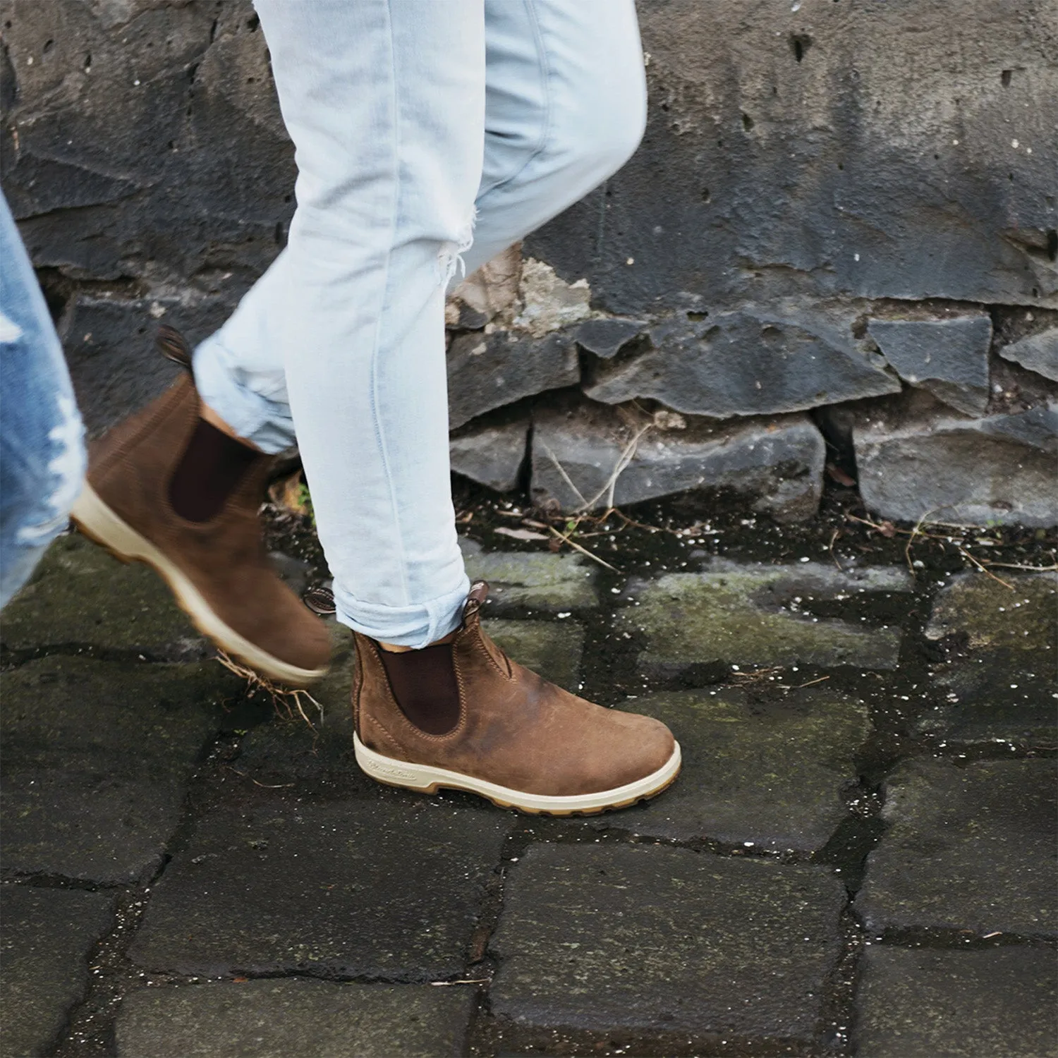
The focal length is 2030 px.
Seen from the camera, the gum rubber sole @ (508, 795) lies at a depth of 187 centimetres.
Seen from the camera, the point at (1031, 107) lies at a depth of 220 centimetres.
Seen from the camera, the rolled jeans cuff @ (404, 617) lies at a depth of 177 centimetres.
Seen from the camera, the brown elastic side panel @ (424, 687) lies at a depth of 185 centimetres.
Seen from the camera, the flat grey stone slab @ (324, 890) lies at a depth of 178 centimetres.
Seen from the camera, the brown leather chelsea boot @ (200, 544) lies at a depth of 186 centimetres.
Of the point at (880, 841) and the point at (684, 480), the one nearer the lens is the point at (880, 841).
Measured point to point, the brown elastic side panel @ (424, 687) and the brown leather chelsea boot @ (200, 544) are 24 centimetres apart.
